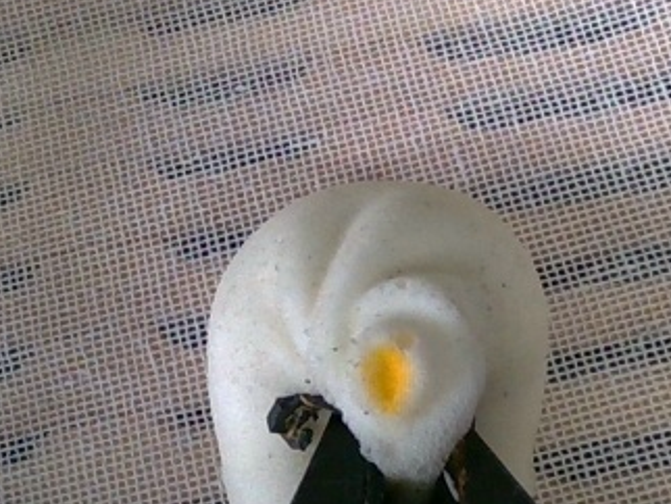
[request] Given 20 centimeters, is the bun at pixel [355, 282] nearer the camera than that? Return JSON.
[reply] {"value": true}
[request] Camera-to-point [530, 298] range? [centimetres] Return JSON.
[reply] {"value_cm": 10.8}
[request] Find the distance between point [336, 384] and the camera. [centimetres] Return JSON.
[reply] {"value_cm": 8.4}
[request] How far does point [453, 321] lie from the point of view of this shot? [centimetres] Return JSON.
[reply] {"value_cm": 8.3}
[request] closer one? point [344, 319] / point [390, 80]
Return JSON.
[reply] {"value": "point [344, 319]"}
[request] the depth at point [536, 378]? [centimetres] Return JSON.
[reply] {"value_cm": 10.8}
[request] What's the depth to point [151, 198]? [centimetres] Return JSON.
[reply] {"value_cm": 13.3}
